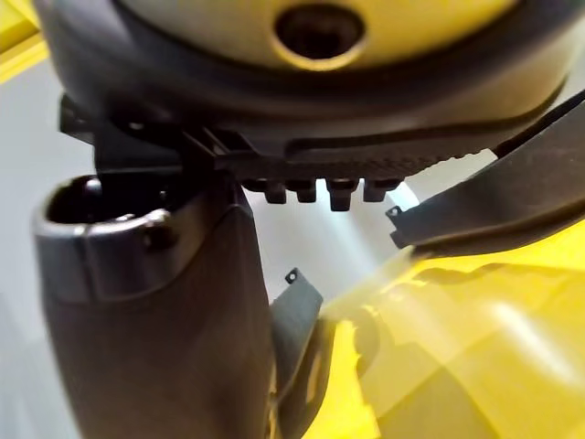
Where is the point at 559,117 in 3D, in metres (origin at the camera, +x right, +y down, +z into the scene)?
(0.146, -0.059, 0.151)

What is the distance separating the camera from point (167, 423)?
55 mm

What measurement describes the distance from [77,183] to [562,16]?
0.324 ft

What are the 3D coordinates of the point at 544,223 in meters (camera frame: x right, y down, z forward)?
(0.158, 0.000, 0.175)

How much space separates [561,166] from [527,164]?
0.054ft

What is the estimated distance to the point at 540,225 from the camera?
176mm

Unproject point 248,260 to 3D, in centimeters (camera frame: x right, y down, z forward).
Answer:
(-1.3, 1.0, 7.2)

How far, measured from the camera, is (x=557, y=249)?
0.553ft

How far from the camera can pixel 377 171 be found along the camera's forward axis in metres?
0.078

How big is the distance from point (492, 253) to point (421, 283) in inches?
2.06

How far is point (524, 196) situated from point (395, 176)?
0.150 meters

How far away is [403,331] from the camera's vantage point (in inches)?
7.92

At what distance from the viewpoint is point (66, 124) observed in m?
0.067

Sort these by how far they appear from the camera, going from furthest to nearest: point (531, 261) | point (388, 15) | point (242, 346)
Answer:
point (531, 261)
point (242, 346)
point (388, 15)

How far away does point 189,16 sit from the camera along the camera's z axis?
4.3 centimetres

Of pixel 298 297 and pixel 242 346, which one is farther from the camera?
pixel 298 297

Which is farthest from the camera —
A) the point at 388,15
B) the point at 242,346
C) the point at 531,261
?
the point at 531,261

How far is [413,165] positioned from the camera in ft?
0.238

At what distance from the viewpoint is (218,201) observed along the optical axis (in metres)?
0.063

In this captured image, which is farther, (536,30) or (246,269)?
(246,269)

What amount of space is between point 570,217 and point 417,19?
0.196 metres

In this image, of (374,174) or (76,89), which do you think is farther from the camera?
(374,174)
